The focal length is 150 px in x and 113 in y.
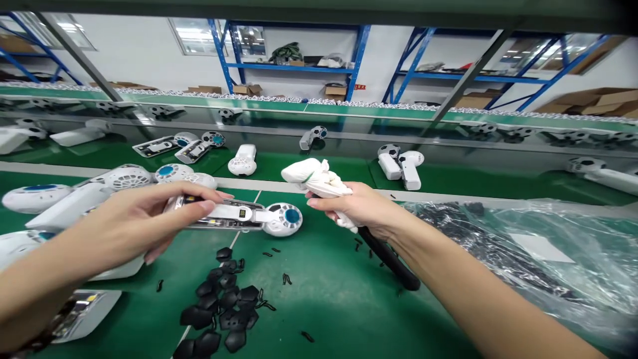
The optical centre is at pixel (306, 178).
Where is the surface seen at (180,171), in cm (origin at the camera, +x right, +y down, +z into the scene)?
(-26.2, -1.8, 32.1)

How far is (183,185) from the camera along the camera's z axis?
142 mm

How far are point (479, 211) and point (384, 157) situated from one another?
24.8cm

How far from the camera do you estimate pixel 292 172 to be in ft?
0.605

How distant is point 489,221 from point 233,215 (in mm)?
457

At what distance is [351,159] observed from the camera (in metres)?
0.492

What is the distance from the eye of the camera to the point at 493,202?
341 millimetres

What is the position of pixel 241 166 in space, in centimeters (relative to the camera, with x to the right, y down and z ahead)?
(-15.4, -3.7, 36.8)

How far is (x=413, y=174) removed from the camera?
36.9cm

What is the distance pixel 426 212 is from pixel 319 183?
26.5 centimetres

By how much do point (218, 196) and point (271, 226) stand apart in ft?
0.327

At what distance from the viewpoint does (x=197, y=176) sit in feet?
0.988

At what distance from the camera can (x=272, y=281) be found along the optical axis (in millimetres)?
203

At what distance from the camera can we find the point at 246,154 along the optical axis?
16.38 inches

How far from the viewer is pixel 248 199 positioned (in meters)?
0.357

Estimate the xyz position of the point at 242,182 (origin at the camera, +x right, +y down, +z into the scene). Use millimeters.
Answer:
(-161, 15, 390)
